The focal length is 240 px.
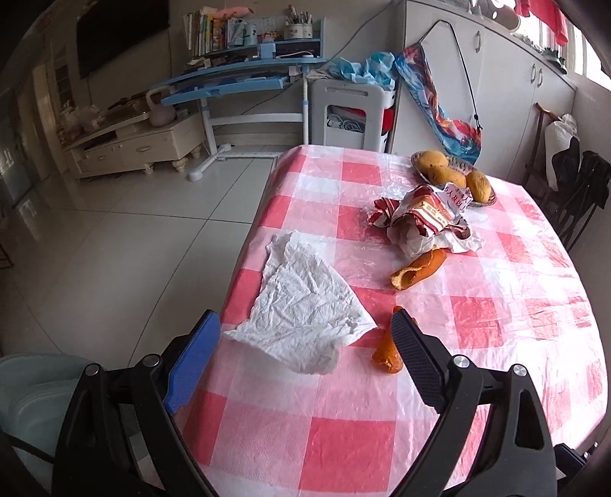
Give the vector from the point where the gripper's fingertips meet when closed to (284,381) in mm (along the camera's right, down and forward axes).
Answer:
(-13, 53, 7)

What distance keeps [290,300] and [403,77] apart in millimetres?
1067

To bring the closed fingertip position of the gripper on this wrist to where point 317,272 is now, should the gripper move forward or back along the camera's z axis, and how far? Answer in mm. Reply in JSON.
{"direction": "forward", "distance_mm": 51}

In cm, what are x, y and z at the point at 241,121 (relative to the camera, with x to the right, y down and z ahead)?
(-34.2, -69.6, 113.2)

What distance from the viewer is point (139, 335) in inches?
21.96

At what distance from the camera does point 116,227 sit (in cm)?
91.3

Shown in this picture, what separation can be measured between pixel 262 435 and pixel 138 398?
3.84 inches

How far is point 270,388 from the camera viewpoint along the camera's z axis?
133 mm

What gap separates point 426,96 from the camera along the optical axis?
78.2 centimetres

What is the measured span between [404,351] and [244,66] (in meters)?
0.943

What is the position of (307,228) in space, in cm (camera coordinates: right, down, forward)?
(0.4, -2.1, 23.8)

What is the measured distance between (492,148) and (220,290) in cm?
145.8

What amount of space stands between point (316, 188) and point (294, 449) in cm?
26.8

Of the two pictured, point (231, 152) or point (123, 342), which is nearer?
point (123, 342)

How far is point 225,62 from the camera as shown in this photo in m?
0.968

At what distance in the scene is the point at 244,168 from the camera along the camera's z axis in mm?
1215

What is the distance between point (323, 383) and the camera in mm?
137

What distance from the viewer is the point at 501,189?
31.5cm

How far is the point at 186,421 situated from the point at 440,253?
0.255 metres

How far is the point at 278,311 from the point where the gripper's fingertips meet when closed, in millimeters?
43

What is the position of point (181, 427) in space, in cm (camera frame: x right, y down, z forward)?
(-8.6, 12.5, 11.2)

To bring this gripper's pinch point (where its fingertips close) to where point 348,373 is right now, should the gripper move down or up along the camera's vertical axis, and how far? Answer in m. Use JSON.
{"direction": "down", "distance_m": 0.049}

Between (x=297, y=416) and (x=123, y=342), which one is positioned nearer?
(x=297, y=416)

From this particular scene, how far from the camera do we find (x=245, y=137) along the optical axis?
1386mm

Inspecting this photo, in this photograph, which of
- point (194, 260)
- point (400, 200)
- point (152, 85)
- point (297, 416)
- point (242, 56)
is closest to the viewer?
point (297, 416)

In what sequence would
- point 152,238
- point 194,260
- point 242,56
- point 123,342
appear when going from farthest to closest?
1. point 242,56
2. point 152,238
3. point 194,260
4. point 123,342

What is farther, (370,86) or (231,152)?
(231,152)
